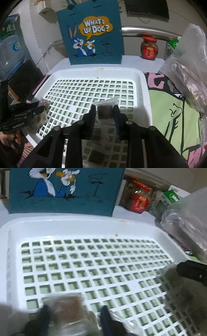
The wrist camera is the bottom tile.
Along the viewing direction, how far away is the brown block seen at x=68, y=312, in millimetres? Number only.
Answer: 111
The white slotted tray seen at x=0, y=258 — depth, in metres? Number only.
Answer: 0.120
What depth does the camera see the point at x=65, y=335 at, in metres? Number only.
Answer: 0.107
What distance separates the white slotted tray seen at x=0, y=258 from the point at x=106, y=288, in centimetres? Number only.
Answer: 12.2
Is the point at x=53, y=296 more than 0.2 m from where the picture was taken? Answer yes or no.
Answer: no
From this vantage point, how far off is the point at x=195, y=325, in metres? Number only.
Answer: 0.163
